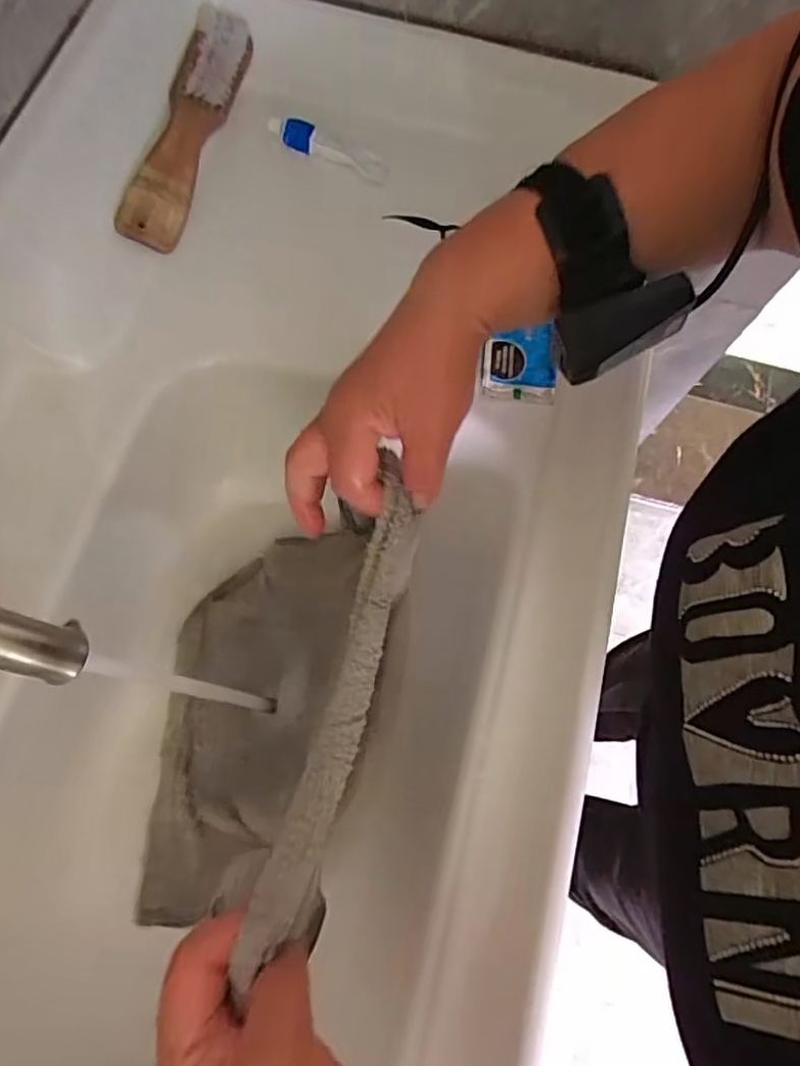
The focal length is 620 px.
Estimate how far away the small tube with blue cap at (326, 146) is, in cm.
49.9
